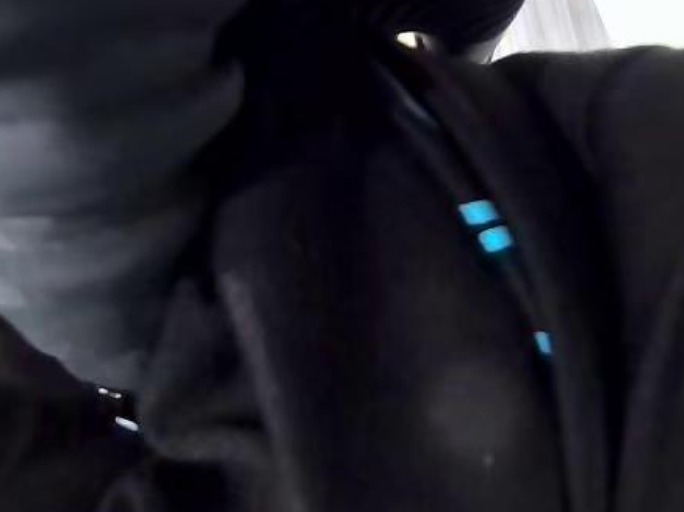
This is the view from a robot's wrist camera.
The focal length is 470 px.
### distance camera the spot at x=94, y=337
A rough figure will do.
3 in

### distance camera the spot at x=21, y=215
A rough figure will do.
2 in

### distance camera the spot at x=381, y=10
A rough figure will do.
3 in

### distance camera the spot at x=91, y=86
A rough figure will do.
2 in

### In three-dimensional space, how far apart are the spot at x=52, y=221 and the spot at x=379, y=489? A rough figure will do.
2 in

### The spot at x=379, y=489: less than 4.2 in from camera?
yep

